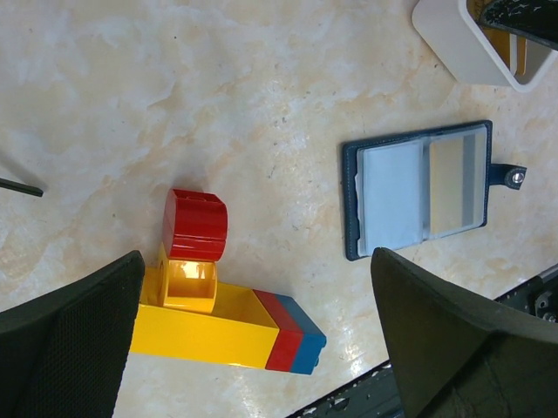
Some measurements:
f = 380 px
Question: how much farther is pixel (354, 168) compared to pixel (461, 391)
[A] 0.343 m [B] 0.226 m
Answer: B

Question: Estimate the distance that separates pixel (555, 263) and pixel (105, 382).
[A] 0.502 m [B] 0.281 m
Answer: A

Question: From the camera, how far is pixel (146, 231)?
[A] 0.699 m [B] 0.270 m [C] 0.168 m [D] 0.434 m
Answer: B

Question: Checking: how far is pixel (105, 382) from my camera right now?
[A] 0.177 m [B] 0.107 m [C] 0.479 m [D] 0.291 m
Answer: B

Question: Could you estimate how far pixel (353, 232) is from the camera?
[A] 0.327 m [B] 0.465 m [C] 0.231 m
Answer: A

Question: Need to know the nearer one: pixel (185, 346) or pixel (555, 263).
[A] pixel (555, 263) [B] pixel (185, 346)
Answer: B

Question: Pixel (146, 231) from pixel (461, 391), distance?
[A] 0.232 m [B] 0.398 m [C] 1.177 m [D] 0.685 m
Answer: A

